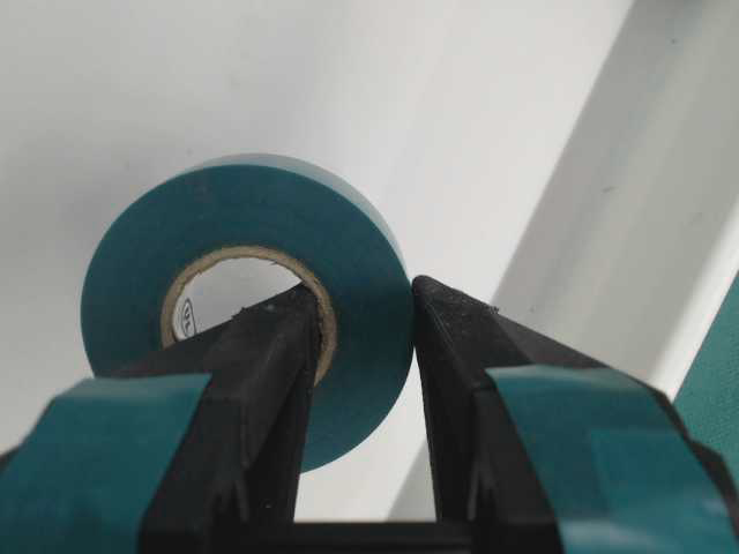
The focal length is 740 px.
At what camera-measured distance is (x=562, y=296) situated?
0.669 ft

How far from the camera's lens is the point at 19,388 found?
0.10 metres

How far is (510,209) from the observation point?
8.05 inches

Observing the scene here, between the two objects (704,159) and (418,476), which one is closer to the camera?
(704,159)

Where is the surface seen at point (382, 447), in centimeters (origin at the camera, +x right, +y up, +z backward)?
(0.7, -5.0, -20.8)

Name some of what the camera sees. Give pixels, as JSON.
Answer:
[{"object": "teal tape", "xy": [248, 294]}]

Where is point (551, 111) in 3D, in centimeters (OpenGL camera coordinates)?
(5.3, 4.4, -20.3)

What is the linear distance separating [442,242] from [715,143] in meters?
0.07

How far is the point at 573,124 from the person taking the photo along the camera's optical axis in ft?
0.67

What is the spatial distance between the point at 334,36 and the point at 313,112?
0.81 inches

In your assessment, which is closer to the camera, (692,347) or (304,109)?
(692,347)

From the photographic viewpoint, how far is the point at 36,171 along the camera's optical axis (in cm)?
18.9

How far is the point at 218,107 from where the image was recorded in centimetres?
19.2

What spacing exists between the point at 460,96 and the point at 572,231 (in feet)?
0.16

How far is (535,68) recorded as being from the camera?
0.658 feet

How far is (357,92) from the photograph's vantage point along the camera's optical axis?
196 mm

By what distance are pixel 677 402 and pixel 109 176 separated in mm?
150

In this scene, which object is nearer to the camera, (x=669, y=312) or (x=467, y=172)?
(x=669, y=312)
